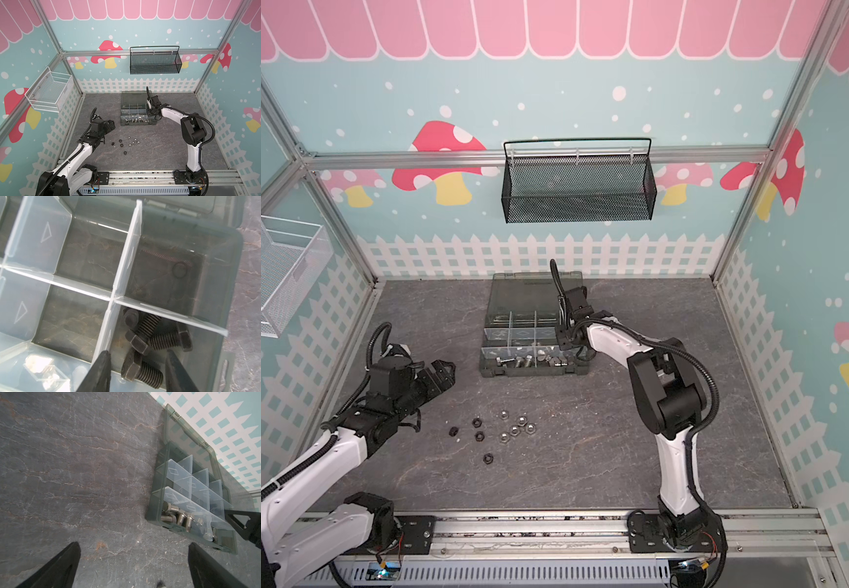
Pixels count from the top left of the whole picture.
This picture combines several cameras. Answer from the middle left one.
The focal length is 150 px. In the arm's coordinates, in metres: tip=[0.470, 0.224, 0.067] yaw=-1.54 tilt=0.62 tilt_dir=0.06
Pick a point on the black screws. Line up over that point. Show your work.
Black screws: pixel (159, 340)
Where the gripper would land: (136, 349)
Offset right in the image ≈ 0.018 m
Offset up in the image ≈ 0.004 m
Image right, in the arm's axes = (cos(yaw), sin(yaw)) = (cos(-1.54), sin(-1.54)) = (0.031, -1.000)
Image up, in the arm's axes = (-sin(yaw), cos(yaw)) = (1.000, 0.031)
Move = offset right · image right + offset up · image up = 0.018 · (0.031, -1.000) + 0.004 · (1.000, 0.031) = (0.005, -0.018) m
Target = tip + move = (0.470, 0.224) + (0.005, -0.018) = (0.475, 0.206) m
Distance to move = √(0.005² + (-0.018)²) = 0.019 m
Lined up to begin with (within 0.02 m)? 0.019 < 0.02, so yes
